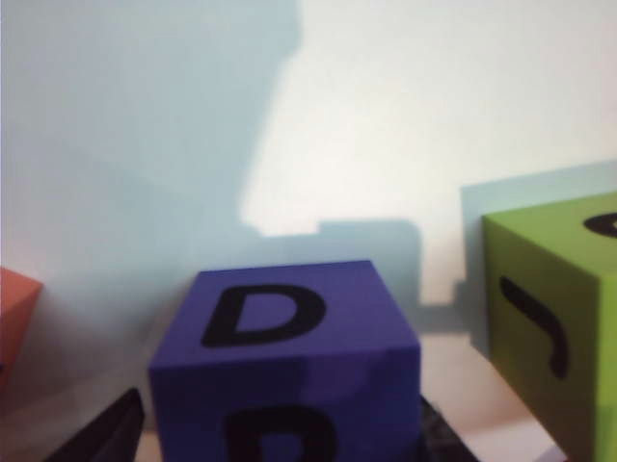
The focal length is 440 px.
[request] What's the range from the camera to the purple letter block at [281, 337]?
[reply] 0.087 m.
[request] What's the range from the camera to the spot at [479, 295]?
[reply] 0.136 m.
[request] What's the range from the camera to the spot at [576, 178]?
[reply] 0.128 m.
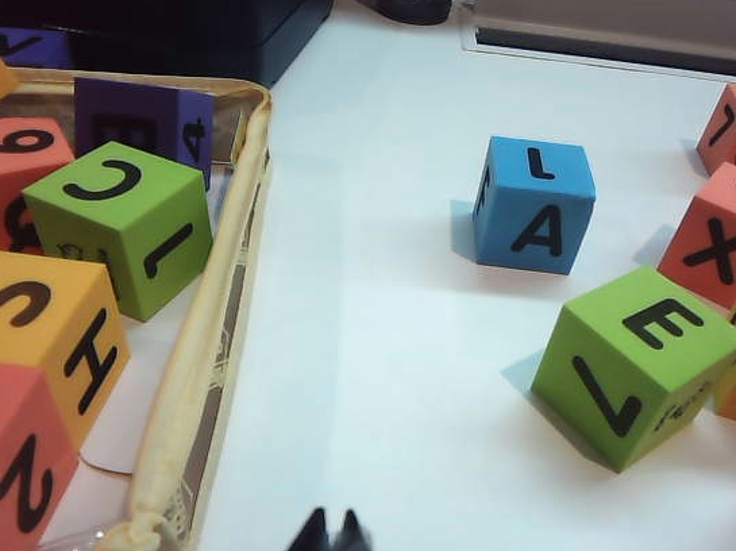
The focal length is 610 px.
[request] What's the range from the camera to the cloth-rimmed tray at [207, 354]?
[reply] 0.202 m.
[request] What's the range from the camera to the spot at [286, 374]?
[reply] 0.258 m.
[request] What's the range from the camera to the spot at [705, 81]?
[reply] 0.558 m.
